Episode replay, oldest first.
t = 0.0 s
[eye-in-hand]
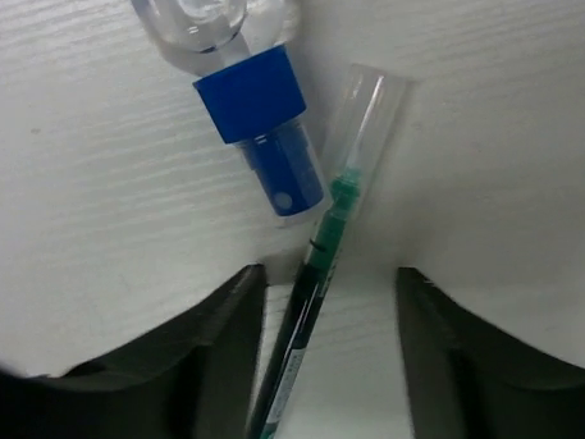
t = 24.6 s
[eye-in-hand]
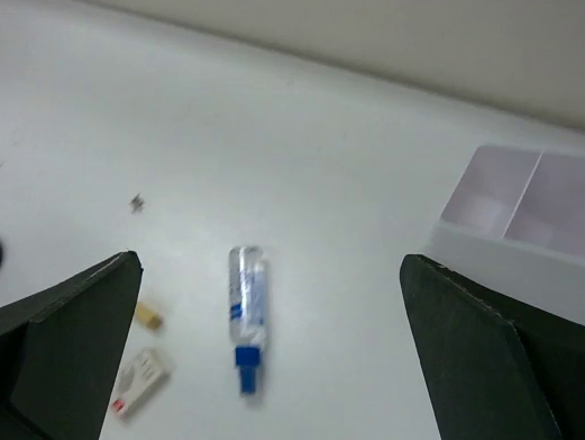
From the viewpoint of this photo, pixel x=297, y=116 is 50.9 centimeters away.
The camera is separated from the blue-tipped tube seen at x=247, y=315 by 38.5 centimeters.
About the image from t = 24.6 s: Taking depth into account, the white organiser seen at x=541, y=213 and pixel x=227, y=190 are 30.3 centimeters apart.
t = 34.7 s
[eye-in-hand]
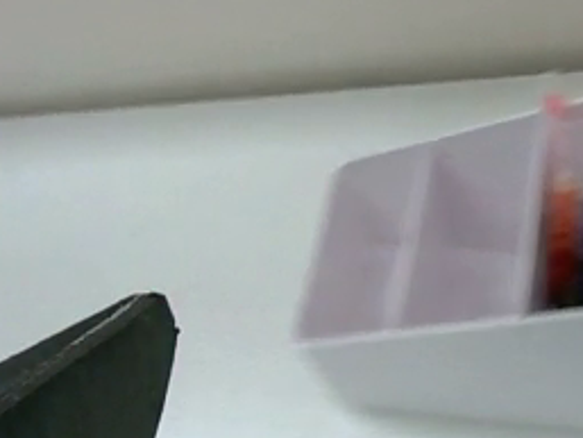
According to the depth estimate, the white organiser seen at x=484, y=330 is 31.5 centimeters from the camera.
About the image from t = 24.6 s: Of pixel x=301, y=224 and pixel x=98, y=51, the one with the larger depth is pixel x=98, y=51.
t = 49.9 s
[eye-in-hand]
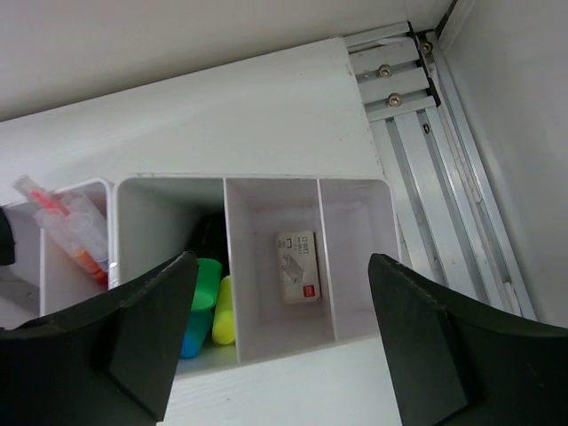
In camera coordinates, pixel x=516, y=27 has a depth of 25.8 centimeters.
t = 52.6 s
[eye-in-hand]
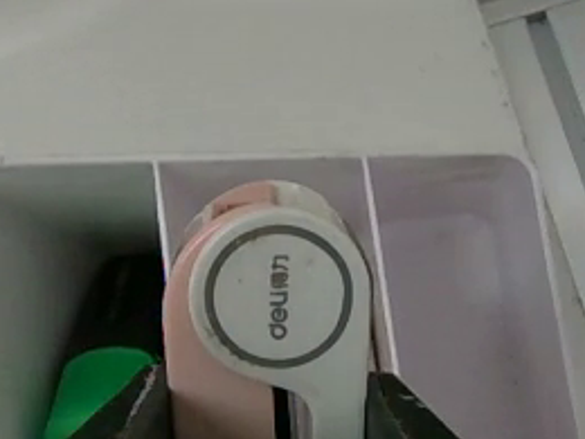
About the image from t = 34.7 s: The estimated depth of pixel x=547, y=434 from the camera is 38.9 centimeters.
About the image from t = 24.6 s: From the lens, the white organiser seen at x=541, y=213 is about 41.3 centimeters away.
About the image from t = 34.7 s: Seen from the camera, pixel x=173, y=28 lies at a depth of 51.0 centimeters.
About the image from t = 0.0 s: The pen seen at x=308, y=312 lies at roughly 15.1 centimeters from the camera.
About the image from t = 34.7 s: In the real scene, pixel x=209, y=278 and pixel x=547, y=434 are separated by 19.2 centimeters, point to point.
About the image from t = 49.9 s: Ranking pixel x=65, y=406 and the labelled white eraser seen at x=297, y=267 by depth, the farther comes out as the labelled white eraser seen at x=297, y=267.
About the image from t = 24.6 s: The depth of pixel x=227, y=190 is 47.1 centimeters.
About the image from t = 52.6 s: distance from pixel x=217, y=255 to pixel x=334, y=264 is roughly 1.6 centimeters
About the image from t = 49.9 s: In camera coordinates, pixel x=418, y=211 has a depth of 30.3 centimeters.
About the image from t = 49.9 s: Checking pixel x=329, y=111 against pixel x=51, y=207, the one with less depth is pixel x=51, y=207.
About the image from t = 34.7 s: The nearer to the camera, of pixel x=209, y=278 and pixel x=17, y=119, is pixel x=209, y=278.
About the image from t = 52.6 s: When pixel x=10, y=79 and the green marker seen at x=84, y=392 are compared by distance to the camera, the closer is the green marker seen at x=84, y=392.
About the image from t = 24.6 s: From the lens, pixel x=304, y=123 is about 50.4 centimeters away.
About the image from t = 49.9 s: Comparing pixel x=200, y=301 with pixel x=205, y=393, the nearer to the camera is pixel x=200, y=301.
